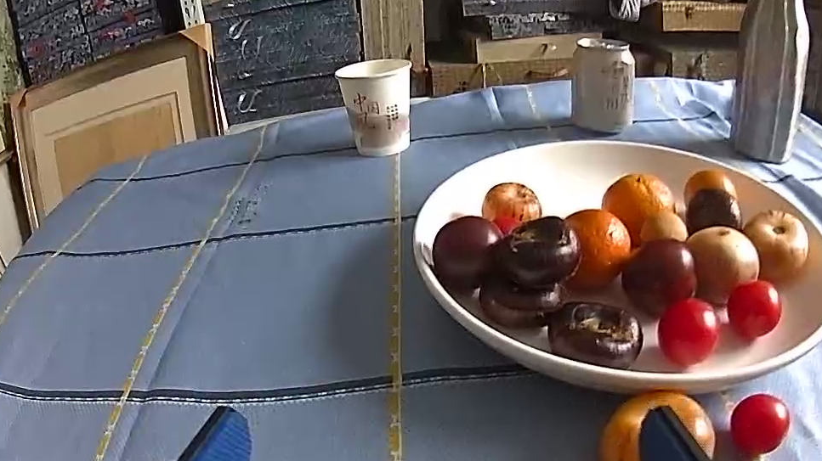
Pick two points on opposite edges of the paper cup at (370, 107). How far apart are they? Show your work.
Real size ≈ 6.0 cm
Opposite edges: (346, 107), (409, 107)
Size in pixels = 409 - 346 = 63 px
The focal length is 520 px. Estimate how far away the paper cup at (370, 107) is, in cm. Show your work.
Depth = focal length · real size / size in pixels = 520 · 6.0 / 63 = 49.5 cm
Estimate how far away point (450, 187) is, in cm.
34.3
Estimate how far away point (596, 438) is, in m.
0.213
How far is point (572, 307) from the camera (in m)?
0.238
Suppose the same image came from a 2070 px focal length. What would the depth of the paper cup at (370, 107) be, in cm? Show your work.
Depth = focal length · real size / size in pixels = 2070 · 6.0 / 63 = 197.1 cm
